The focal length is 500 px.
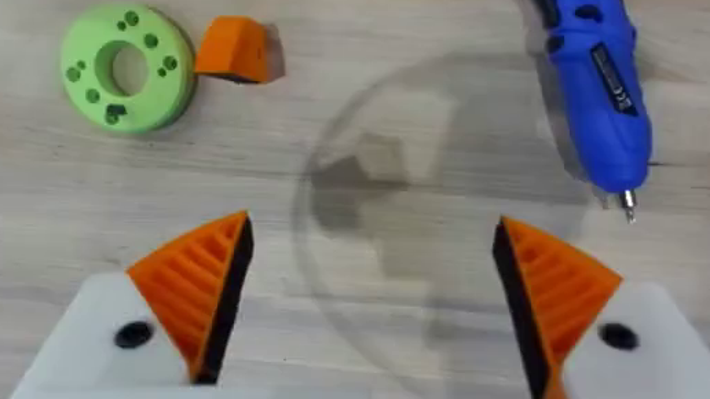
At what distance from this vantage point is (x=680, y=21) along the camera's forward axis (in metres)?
0.34

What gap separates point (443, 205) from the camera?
1.219ft

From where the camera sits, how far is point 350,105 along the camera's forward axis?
364 millimetres

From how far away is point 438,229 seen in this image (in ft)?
1.23

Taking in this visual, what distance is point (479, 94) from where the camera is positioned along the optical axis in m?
0.36

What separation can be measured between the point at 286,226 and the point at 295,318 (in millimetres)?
74

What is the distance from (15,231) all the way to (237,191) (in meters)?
0.18

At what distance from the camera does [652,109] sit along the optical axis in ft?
1.15

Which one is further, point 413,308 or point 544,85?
point 413,308

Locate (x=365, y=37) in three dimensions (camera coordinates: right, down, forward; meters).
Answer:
(0.007, -0.114, 0.356)

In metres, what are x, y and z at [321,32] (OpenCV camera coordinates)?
(-0.024, -0.119, 0.357)

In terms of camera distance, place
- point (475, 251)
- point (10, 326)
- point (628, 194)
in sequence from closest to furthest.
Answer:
point (628, 194)
point (475, 251)
point (10, 326)

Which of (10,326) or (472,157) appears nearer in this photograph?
(472,157)

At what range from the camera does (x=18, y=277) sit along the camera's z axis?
0.40 m

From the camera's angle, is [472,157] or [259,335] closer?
[472,157]

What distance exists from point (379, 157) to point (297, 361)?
6.85 inches

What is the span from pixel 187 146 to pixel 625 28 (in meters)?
0.31

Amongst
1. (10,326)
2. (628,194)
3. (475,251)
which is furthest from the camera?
(10,326)

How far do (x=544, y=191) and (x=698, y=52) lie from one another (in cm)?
13.9

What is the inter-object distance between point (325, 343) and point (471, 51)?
0.804 ft

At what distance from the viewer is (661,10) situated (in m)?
0.34

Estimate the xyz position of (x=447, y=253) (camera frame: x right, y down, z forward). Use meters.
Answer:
(0.070, 0.041, 0.377)

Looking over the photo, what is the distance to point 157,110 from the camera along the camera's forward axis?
13.88 inches
